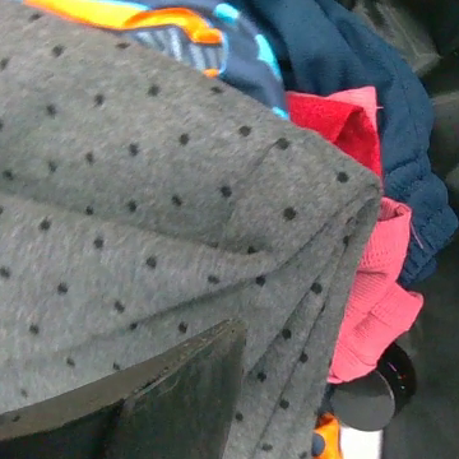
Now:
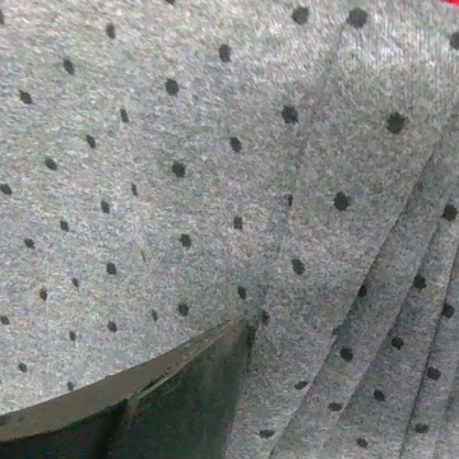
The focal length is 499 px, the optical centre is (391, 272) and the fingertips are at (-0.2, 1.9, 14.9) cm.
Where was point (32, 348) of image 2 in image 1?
out of view
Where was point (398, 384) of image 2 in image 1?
[256, 409]
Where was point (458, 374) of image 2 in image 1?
[303, 409]
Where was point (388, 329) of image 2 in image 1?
[255, 363]
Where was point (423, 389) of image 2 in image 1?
[274, 416]
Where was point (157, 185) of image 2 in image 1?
[115, 213]
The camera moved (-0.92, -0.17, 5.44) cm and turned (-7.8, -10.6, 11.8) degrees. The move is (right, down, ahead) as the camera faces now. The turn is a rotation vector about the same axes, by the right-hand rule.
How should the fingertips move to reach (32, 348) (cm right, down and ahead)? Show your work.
In image 1: out of view, so can't triangulate
Estimated depth ≈ 17.3 cm
Right of the camera ≈ -12.6 cm
Down from the camera ≈ 2.7 cm
From the fingertips = (right, down, depth) − fingertips = (-12.6, 2.7, 17.3) − (-0.2, 1.9, 14.9) = (-12.4, 0.8, 2.4) cm
Would the fingertips close on that exact spot? no
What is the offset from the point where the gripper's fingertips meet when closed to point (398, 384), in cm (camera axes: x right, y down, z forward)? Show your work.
In image 1: (256, 409)
Lens distortion: small
Without the rotation = (256, 409) rotated by (7.8, 10.6, -11.8) degrees = (375, 350)
Disparity in y = 350 − 384 = -34 px
Pixels from centre = 350 − 272 = 78 px
Depth = (focal length × move down − pixels from centre × move ahead) ÷ disparity = (499 × (-0.17) − 78 × 5.44) ÷ (-34) = (-84.83 − 424.32) ÷ (-34) = -509.15 ÷ (-34) = 15.0 cm
Right of the camera = (x − centre x) × depth ÷ focal length = (398 − 391) × 15.0 ÷ 499 = 0.2 cm
Down from the camera = (y − centre y) × depth ÷ focal length = (384 − 272) × 15.0 ÷ 499 = 3.4 cm
From the fingertips = (right, down, depth) − fingertips = (0.2, 3.4, 15.0) − (-0.2, 1.9, 14.9) = (0.4, 1.5, 0.1) cm
Would the fingertips close on that exact spot? yes
